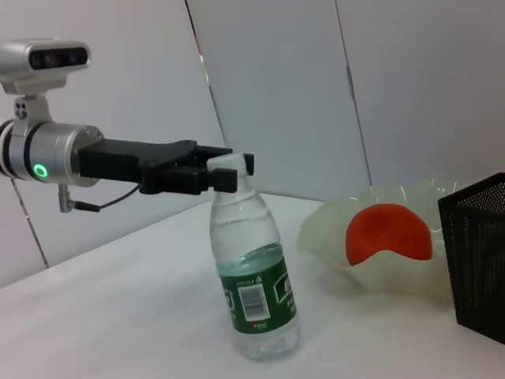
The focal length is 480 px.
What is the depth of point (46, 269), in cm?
82.5
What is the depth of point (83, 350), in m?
0.52
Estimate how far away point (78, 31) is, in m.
0.83
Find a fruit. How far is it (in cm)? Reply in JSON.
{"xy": [383, 227], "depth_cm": 48.7}
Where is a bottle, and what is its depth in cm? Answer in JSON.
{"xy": [245, 232], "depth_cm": 39.1}
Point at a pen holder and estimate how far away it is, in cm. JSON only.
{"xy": [472, 212], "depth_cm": 34.0}
